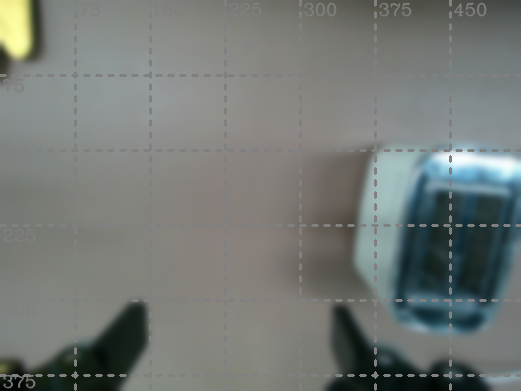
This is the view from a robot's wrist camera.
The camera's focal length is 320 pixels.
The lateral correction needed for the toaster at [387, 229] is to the right.
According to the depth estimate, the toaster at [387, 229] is 43 cm from the camera.
